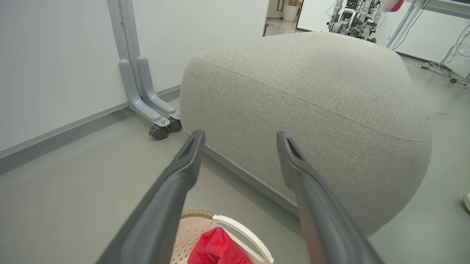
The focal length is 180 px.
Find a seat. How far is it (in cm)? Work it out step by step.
Pixel: (312, 84)
Opposite edges: (181, 85), (430, 156)
Size in pixels = √((430 − 181)² + (156 − 85)²) = 259 px
Actual size ≈ 51.9 cm
Depth = focal length × actual size / size in pixels = 180 × 51.9 / 259 = 36.1 cm
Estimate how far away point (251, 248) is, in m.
0.312
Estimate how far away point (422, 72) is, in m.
2.482
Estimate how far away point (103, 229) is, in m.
0.399
